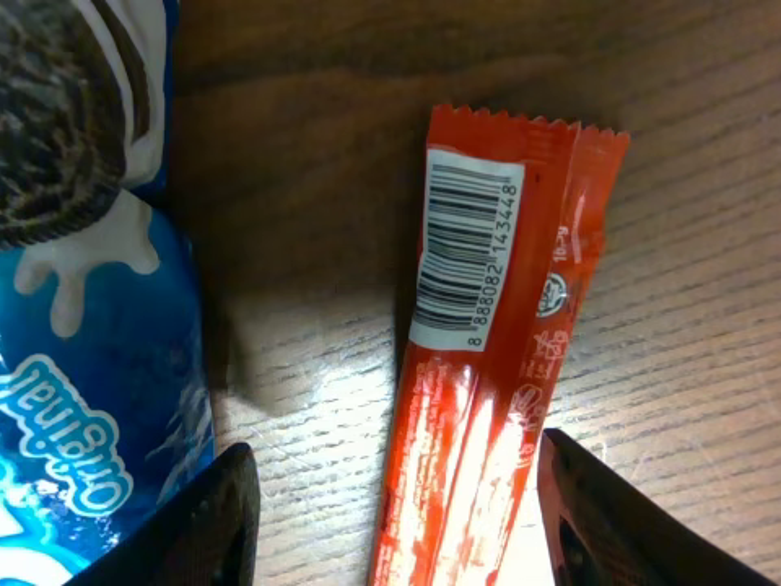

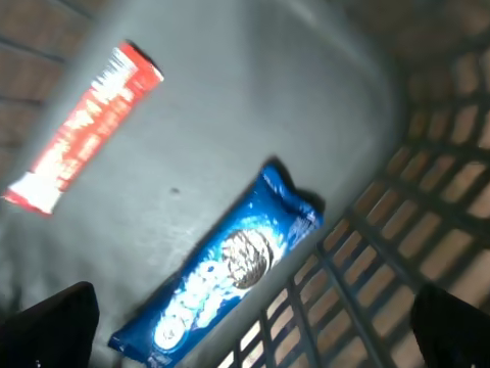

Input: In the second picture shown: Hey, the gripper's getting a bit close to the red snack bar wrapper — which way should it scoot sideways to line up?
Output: left
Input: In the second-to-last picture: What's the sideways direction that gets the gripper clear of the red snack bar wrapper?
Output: left
